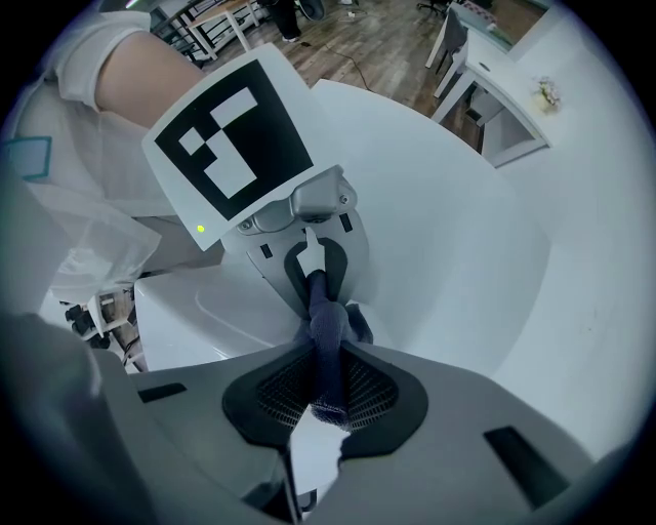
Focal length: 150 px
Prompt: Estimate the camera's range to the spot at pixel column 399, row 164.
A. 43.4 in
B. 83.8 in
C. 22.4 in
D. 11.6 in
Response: D

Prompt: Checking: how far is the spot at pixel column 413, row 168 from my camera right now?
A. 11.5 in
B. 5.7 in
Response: A

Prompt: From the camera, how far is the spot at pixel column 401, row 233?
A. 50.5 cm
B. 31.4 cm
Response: B

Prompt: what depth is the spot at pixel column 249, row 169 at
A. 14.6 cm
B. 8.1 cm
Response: B

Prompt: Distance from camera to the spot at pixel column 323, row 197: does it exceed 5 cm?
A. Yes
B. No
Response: A

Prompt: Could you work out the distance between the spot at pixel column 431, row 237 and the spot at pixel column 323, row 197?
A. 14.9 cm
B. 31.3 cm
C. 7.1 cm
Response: B

